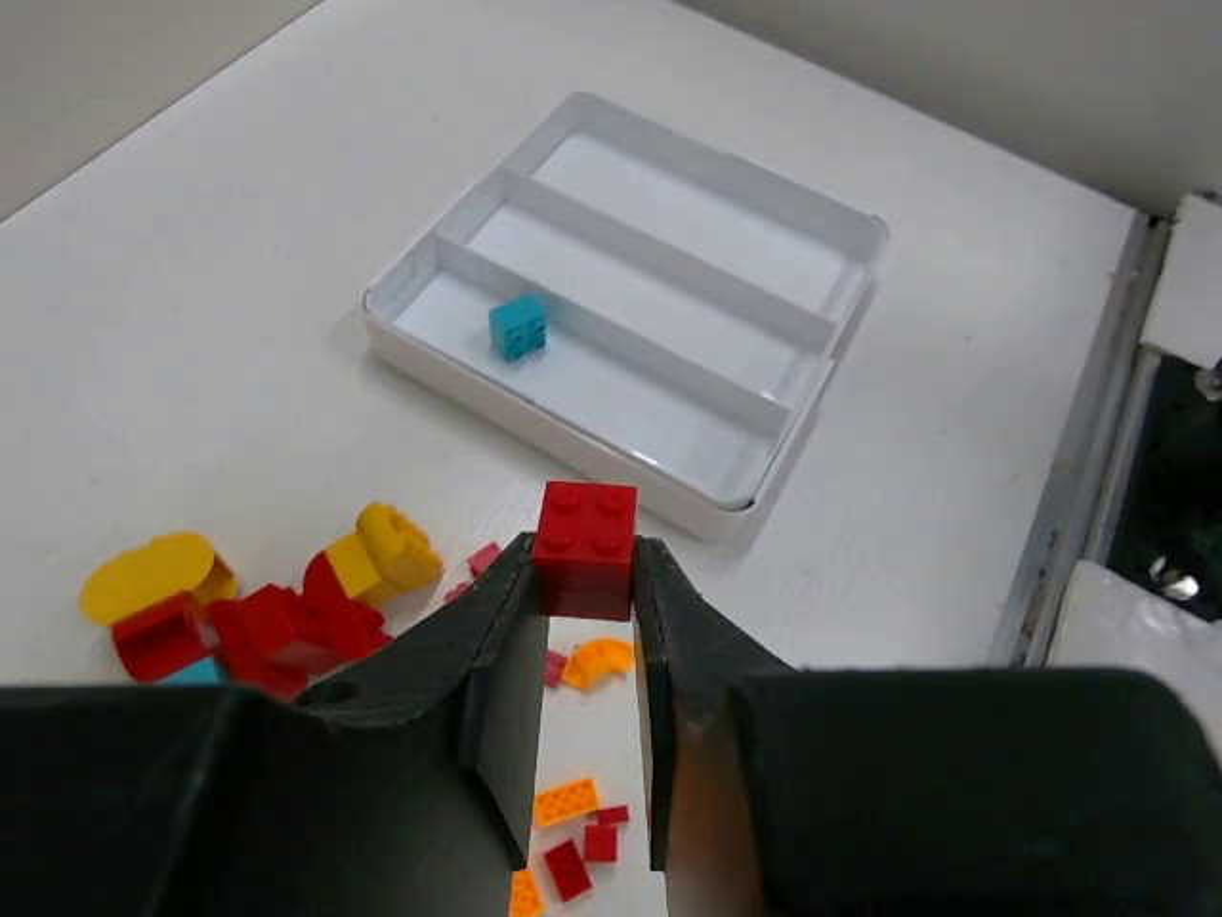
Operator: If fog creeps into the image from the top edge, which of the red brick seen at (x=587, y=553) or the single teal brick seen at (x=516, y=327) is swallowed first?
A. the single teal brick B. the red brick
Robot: A
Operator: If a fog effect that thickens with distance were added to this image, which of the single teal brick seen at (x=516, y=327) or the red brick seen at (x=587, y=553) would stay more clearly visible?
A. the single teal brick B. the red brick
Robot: B
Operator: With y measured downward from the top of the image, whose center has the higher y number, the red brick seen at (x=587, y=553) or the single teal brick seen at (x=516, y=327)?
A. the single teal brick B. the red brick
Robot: B
